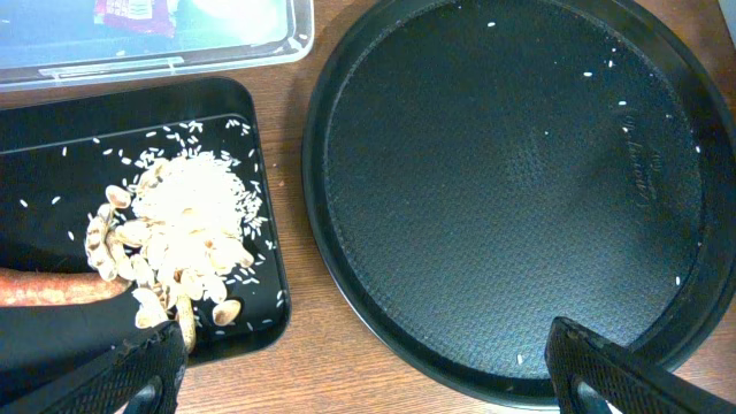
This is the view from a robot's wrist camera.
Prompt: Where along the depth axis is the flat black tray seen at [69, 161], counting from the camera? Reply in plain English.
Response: About 0.273 metres from the camera.

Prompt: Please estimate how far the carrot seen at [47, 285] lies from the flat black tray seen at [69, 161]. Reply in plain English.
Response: Roughly 0.093 metres in a straight line.

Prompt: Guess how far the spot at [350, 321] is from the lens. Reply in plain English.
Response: The camera is 0.274 metres from the spot at [350, 321].

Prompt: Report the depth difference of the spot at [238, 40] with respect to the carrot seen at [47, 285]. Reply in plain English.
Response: Close to 0.059 metres.

